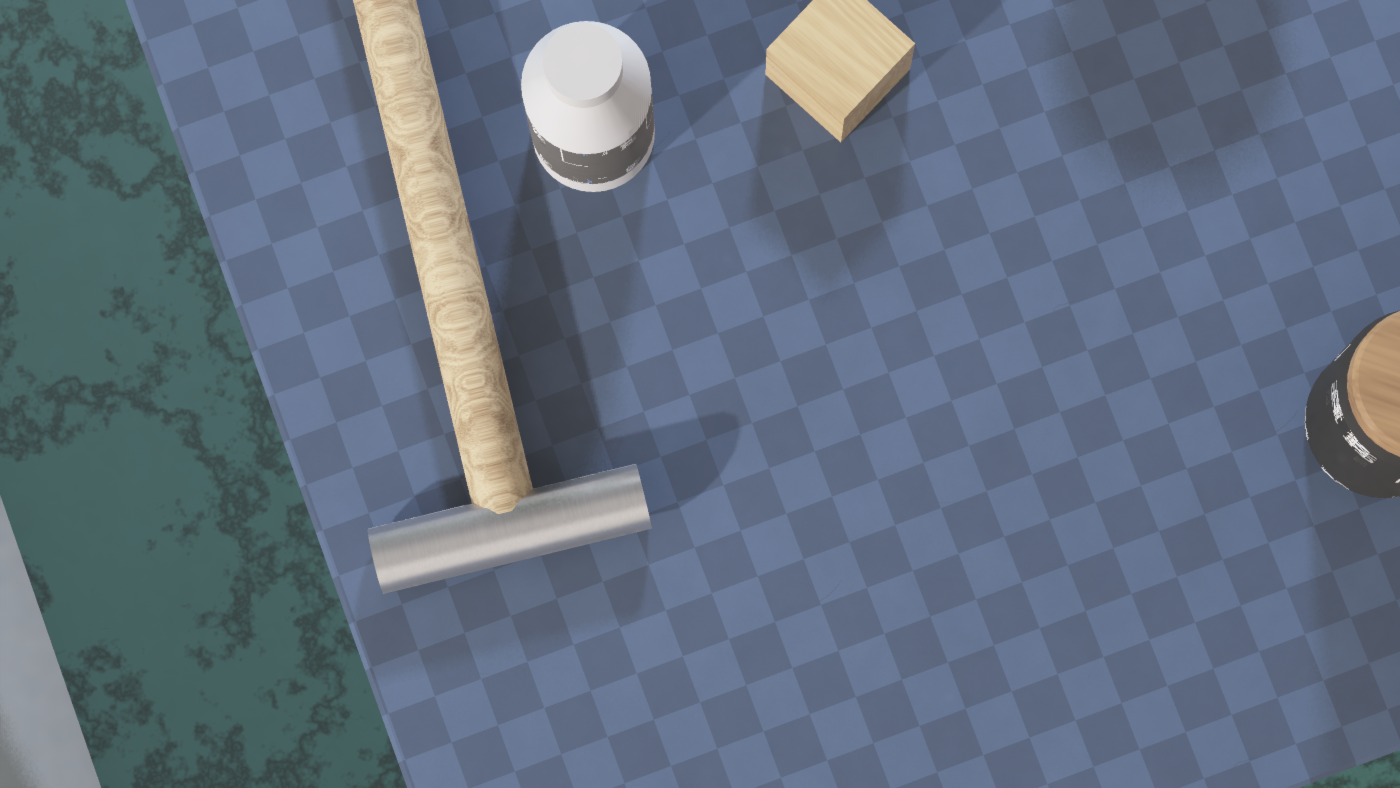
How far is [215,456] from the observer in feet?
7.310

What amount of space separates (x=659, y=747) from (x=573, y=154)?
23.9cm

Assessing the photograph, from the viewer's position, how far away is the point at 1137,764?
4.853 feet

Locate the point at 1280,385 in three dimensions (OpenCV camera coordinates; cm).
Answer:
(23.5, -0.3, 150.3)

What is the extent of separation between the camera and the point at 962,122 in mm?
1521

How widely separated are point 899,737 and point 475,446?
0.672ft

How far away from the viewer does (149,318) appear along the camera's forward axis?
88.25 inches

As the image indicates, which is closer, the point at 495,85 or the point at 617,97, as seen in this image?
the point at 617,97

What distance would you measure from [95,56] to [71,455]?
24.6 centimetres

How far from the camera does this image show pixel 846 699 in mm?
1484

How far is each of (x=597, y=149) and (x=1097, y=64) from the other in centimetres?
22.2

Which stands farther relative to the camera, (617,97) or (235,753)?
(235,753)

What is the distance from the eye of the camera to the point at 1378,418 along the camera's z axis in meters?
1.392

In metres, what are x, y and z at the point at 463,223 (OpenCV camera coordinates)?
(-0.095, -0.069, 1.496)

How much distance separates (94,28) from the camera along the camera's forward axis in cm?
227.0

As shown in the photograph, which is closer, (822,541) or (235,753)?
(822,541)

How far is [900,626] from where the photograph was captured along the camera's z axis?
1489 millimetres
